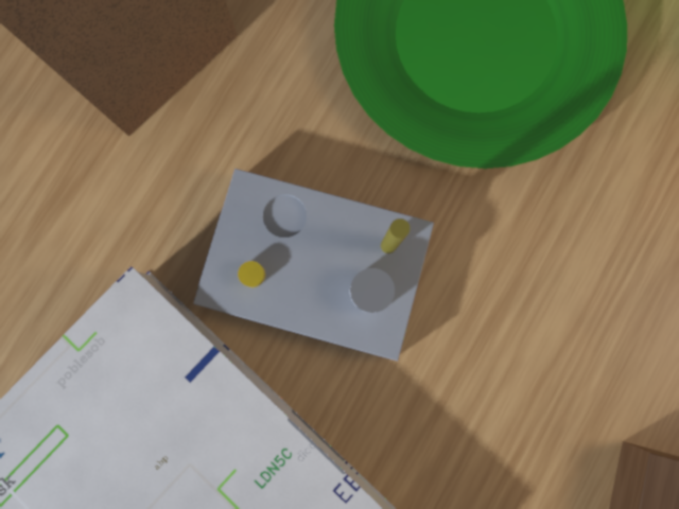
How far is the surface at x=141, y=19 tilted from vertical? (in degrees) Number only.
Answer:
0
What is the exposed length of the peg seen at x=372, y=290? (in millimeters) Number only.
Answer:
15
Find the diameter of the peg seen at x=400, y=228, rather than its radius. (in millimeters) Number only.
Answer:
10
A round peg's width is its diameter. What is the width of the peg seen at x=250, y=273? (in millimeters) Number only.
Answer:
15
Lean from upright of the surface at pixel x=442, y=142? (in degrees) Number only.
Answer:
77
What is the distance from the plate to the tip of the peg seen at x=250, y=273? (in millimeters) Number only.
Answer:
9
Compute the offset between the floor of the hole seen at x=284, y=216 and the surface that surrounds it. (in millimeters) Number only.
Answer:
3
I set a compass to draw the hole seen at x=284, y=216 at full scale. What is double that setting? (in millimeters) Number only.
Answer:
27
